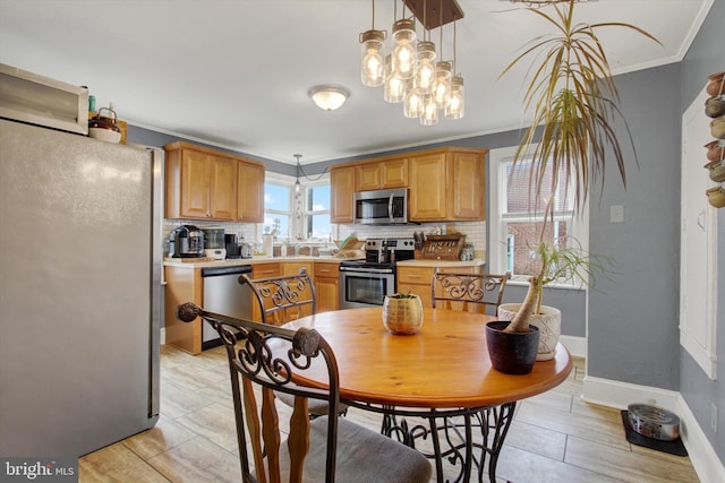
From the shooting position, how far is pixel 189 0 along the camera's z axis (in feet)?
6.12

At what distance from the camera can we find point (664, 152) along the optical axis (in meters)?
2.30

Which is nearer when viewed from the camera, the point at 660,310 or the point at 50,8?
the point at 50,8

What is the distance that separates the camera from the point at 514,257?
3967 mm

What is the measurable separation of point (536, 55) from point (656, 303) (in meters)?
1.83

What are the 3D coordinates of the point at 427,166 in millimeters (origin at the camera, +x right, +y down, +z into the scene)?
(758, -870, 4105)

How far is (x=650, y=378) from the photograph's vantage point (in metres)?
2.34

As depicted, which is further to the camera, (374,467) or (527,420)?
(527,420)

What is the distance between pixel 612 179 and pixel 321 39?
2.18 metres

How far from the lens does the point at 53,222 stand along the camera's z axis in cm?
174

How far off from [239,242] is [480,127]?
3294 millimetres

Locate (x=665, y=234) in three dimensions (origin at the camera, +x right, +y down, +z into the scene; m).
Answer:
(1.96, -0.04, 2.29)

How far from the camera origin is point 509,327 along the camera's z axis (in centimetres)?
100

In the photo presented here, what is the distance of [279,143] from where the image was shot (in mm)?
4500

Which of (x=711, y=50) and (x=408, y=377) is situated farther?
(x=711, y=50)

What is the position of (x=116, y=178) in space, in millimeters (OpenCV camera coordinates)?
(-1364, -351, 1953)

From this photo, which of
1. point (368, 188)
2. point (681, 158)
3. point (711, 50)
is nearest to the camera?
point (711, 50)

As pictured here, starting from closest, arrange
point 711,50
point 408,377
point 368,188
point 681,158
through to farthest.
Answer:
1. point 408,377
2. point 711,50
3. point 681,158
4. point 368,188

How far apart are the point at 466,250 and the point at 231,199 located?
286cm

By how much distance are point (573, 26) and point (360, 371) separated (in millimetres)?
2360

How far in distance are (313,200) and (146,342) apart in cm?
381

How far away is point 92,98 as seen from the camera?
2.01 meters

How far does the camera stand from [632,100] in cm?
243
